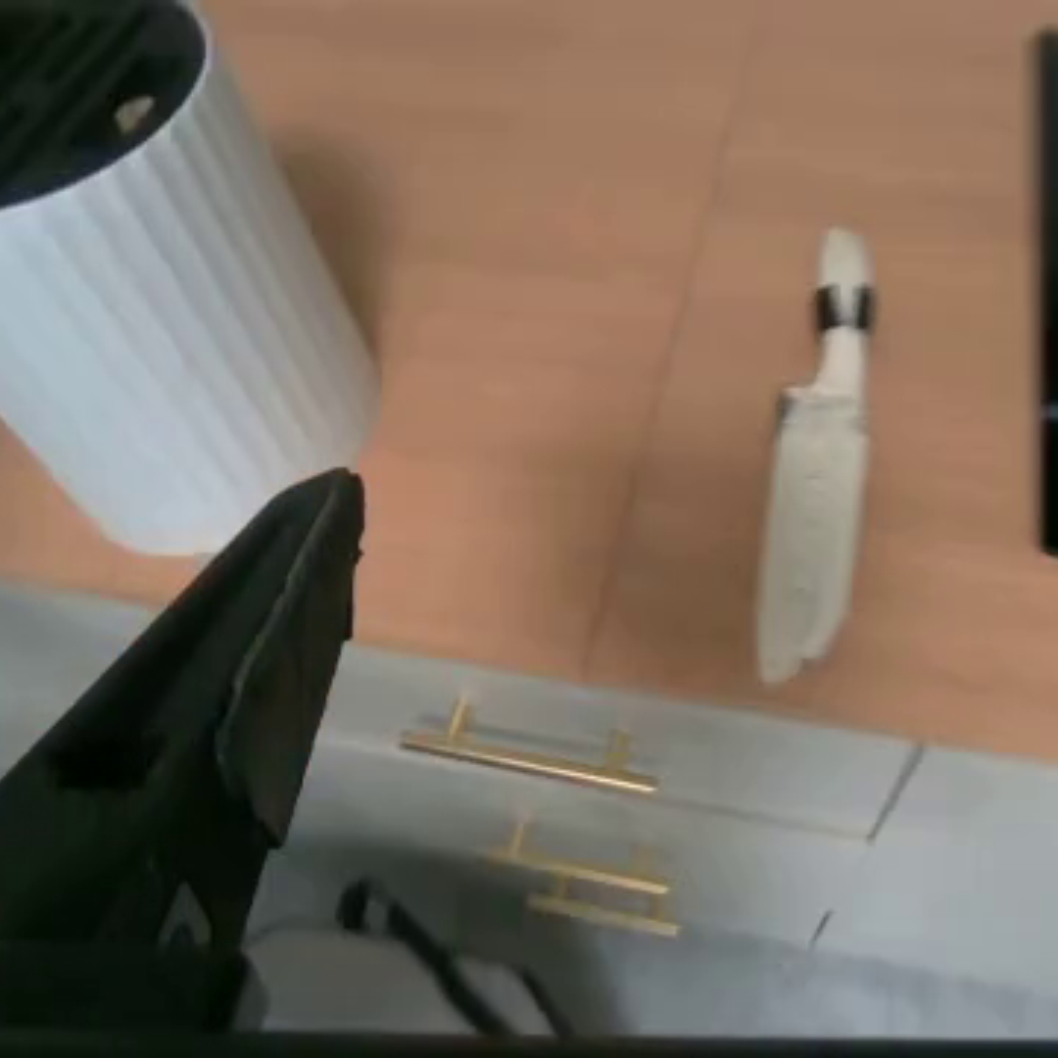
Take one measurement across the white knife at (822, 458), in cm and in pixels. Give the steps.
Real size ≈ 4.1 cm
Opposite edges: (777, 453), (864, 464)
Size in the image = √((864 − 777)² + (464 − 453)²) = 88 px
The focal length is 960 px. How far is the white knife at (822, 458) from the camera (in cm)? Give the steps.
Distance = focal length × real size / size in the image = 960 × 4.1 / 88 = 44.7 cm
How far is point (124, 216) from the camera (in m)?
0.310
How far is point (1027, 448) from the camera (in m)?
0.469
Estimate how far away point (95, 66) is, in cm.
34.0
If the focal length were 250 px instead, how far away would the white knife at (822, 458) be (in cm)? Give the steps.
Distance = focal length × real size / size in the image = 250 × 4.1 / 88 = 11.6 cm
